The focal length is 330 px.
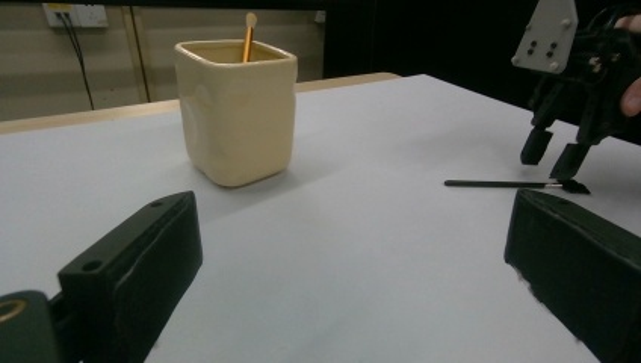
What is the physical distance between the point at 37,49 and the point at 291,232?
1311 millimetres

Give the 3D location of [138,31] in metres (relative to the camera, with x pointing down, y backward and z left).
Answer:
(-0.578, -1.248, 0.701)

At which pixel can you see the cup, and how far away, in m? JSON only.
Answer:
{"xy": [238, 114], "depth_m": 0.252}

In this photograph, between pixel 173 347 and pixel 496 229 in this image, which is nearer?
pixel 173 347

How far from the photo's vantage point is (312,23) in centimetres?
175.4

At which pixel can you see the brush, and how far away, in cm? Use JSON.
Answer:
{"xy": [499, 183], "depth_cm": 34.2}

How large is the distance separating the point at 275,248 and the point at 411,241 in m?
0.107

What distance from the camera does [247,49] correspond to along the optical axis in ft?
0.990

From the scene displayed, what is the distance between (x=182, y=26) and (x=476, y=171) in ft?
4.547

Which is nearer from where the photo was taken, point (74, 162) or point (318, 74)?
point (74, 162)

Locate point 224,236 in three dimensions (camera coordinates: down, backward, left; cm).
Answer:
(4.1, -24.3, 7.2)

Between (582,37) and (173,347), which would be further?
(582,37)

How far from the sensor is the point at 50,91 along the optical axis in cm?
114.1

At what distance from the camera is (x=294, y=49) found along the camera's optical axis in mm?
1761

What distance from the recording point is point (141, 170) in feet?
1.002

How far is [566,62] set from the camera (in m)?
0.281

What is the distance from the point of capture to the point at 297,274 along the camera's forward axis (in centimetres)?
22.0

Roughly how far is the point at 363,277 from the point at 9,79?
54.78 inches

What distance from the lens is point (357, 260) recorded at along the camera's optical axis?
23.6 centimetres
